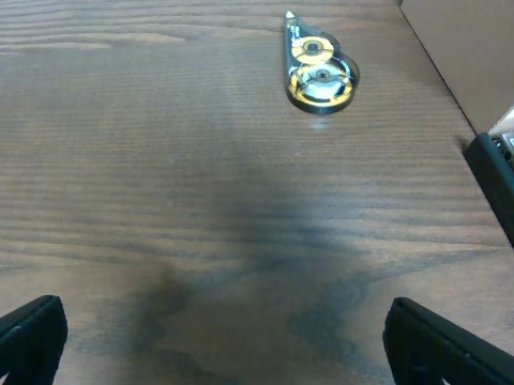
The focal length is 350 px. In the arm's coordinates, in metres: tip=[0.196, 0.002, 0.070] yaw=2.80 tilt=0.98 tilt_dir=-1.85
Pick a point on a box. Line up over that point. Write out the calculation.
Box: at (492, 39)
Spot straight below the gripper: (234, 347)
Offset right in the image ≈ 0.143 m
Offset up in the image ≈ 0.149 m
Image right, in the arm's axes = (cos(yaw), sin(yaw)) = (cos(2.80), sin(2.80)) = (-0.942, 0.335)
Image up, in the arm's axes = (-sin(yaw), cos(yaw)) = (-0.335, -0.942)
Move = offset right × image right + offset up × image up = 0.143 × (-0.942, 0.335) + 0.149 × (-0.335, -0.942) = (-0.185, -0.092) m
New position = tip + move = (0.196, 0.002) + (-0.185, -0.092) = (0.011, -0.090) m
Distance to move = √((-0.185)² + (-0.092)²) = 0.207 m
Lined up before the move (within 0.02 m)? 0.207 ≥ 0.02, so no
